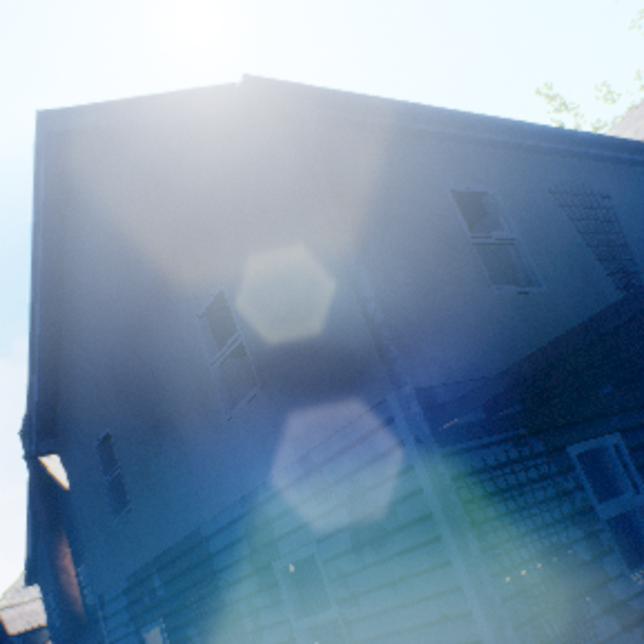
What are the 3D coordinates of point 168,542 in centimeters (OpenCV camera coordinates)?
(-247, 353, 1108)

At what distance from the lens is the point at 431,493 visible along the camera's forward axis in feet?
21.2

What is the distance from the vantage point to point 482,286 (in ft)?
27.5

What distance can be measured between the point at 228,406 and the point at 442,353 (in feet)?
10.7

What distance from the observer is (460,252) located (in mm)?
8477

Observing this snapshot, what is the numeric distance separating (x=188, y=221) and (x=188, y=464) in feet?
11.5

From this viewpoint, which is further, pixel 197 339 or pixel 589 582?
pixel 197 339

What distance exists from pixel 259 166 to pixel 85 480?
8491 mm

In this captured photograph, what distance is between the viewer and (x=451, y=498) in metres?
6.36

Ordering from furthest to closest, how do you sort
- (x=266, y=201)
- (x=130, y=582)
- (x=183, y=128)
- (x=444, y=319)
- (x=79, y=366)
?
(x=79, y=366) → (x=130, y=582) → (x=183, y=128) → (x=266, y=201) → (x=444, y=319)

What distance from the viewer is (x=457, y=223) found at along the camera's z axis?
8.75 meters

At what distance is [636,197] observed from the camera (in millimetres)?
11800

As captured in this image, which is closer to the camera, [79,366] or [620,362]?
[620,362]

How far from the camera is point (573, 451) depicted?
7.78m

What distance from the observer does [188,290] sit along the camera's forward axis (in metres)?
9.97

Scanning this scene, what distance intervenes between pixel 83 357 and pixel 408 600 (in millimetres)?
8886

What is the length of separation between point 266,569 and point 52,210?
8.22 metres

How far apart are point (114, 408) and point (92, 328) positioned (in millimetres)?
1621

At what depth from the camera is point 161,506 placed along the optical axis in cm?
1118

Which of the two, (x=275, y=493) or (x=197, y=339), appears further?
(x=197, y=339)

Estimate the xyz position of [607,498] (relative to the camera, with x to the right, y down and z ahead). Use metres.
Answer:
(3.27, 2.05, 8.18)

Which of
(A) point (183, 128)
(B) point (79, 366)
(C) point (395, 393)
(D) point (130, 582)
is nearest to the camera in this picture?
(C) point (395, 393)

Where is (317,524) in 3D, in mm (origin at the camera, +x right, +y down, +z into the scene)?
(-70, 2297, 7889)
